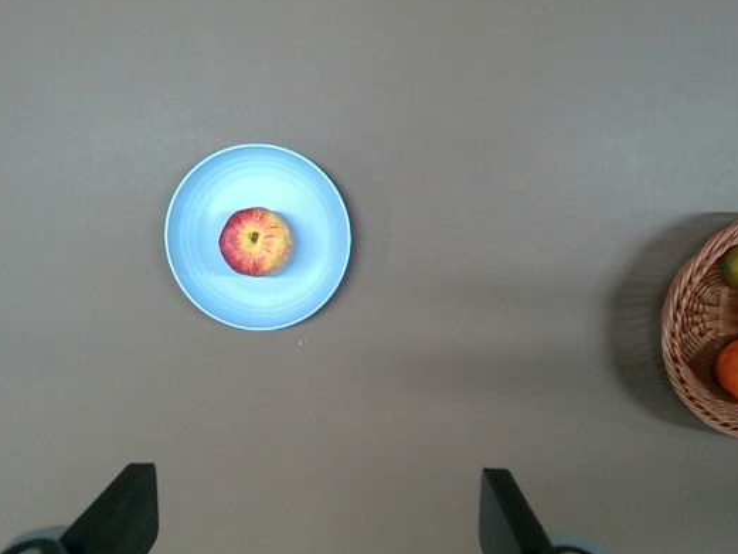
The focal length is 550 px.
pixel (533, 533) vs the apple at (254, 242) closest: Pixel (533, 533).
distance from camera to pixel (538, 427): 64 centimetres.
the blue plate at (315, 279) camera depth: 60 centimetres.
